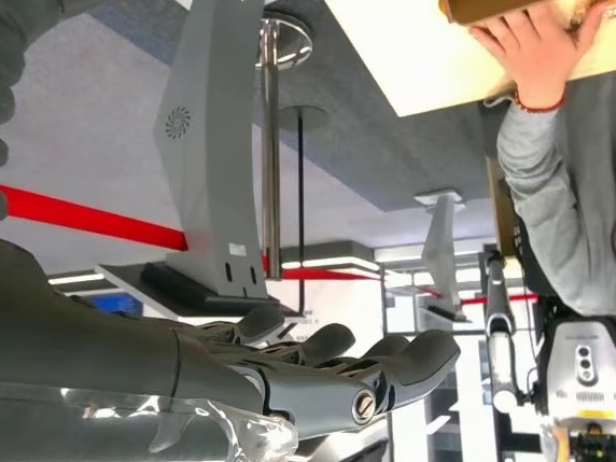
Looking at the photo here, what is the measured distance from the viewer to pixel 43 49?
1.894m

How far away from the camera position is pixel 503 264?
2.374 metres

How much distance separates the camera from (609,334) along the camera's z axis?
76.93 inches

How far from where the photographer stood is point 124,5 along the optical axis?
1.677m
